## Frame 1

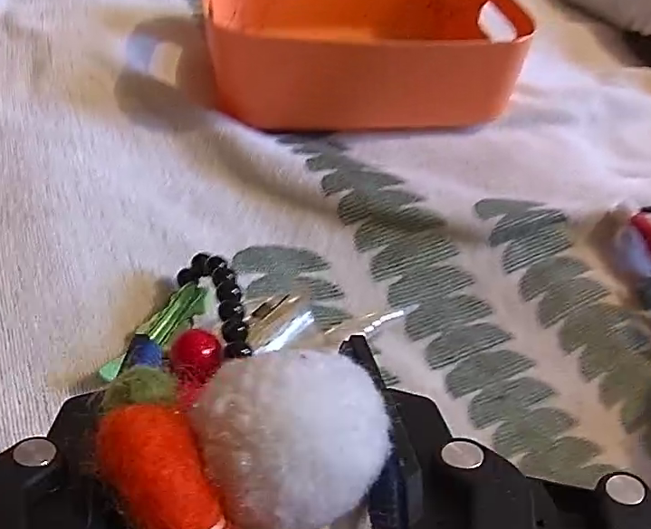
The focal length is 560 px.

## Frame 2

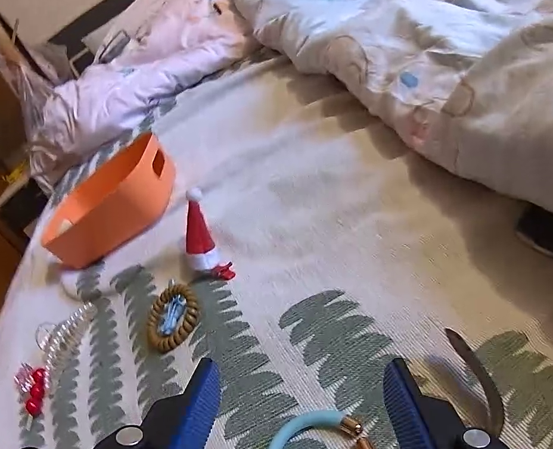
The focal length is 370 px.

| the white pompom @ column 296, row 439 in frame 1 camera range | 3.1 inches |
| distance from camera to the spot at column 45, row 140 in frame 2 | 33.5 inches |
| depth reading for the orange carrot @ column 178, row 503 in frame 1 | 2.9 inches |
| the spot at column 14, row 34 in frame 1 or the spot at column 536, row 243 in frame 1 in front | the spot at column 536, row 243 in frame 1 |
